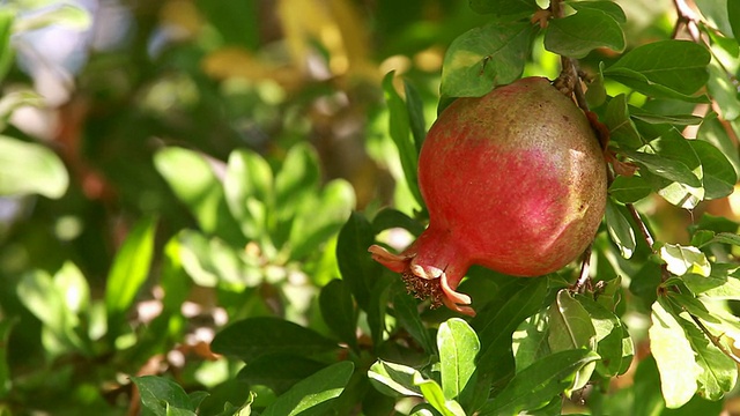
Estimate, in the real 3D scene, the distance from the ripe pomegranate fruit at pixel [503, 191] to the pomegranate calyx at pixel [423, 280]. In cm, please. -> 5.4 cm
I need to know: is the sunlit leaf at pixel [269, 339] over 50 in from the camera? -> no
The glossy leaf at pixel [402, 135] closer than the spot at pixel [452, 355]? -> no
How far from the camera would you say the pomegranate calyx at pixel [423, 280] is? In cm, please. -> 61.1 cm
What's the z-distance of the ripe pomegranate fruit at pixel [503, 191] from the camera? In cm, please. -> 58.1 cm
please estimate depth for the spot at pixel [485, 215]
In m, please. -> 0.587 m
